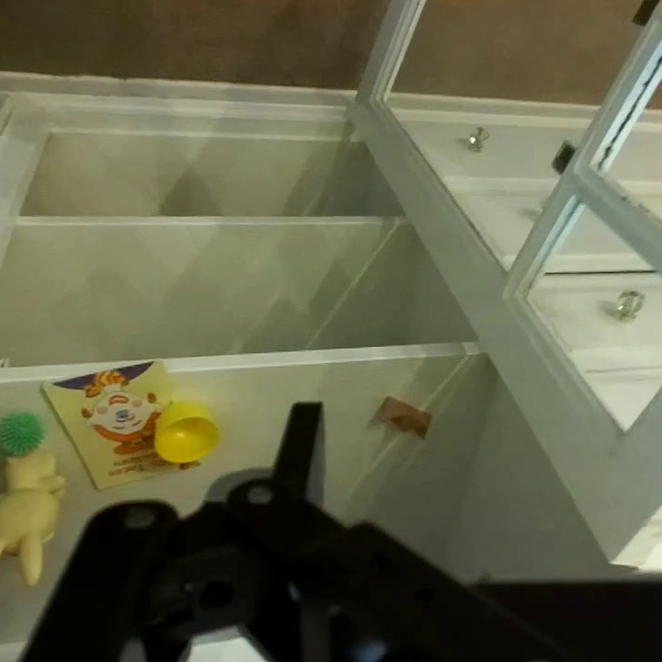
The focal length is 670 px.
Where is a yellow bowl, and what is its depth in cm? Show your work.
Position in the image: (185, 432)
Edge pixels: (156, 429), (219, 437)
Apparent size = sqrt((219 - 156)^2 + (437 - 429)^2) = 64 px
Real size ≈ 5.8 cm
Depth = focal length * real size / apparent size = 670 * 5.8 / 64 = 60.7 cm
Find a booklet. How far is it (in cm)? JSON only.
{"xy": [113, 424], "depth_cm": 63.4}
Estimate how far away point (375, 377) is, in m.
0.683
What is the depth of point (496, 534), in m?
0.777
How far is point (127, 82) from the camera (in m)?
1.086
